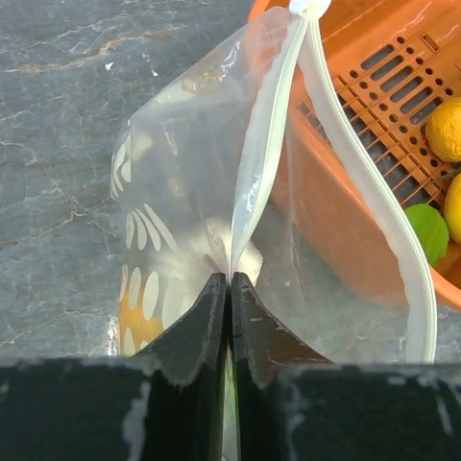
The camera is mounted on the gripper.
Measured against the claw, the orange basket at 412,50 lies right.
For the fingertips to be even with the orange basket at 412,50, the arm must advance 370 mm.
